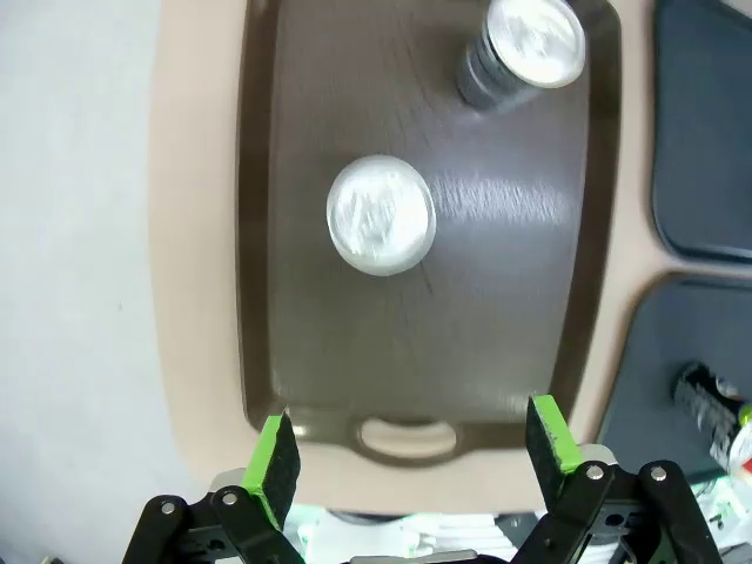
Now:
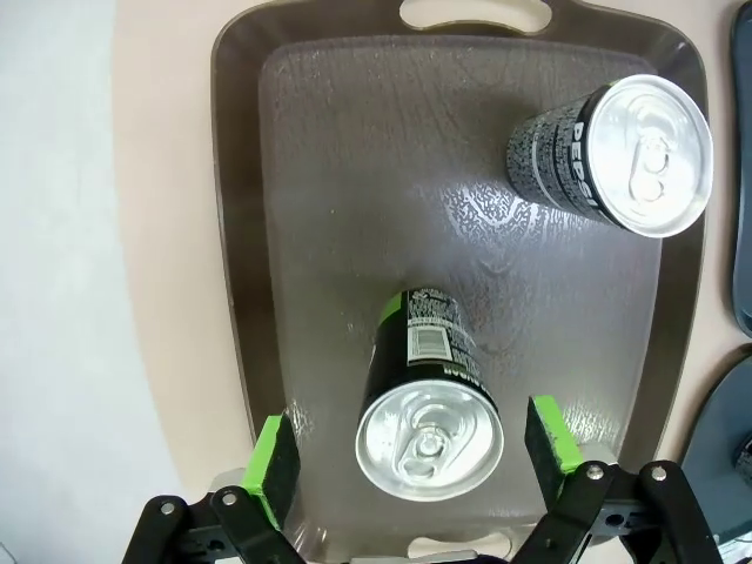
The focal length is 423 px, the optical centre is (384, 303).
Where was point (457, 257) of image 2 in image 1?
[417, 149]
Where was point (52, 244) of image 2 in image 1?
[85, 128]
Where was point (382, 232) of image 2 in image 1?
[361, 124]
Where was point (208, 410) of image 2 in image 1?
[198, 275]
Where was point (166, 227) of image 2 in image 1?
[190, 113]
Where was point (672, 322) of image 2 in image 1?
[597, 223]
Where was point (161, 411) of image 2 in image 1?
[155, 278]
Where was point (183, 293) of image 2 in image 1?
[195, 167]
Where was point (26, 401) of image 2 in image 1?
[25, 281]
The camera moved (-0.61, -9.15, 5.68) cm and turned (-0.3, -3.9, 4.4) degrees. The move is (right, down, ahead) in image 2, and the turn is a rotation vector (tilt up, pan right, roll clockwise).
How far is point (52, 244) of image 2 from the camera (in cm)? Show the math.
In image 1: (85, 128)
Lens distortion: too large to triangulate
Depth by eye: about 24.6 cm
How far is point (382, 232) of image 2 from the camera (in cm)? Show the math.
In image 1: (361, 124)
Lens distortion: too large to triangulate
Depth by eye: about 23.7 cm
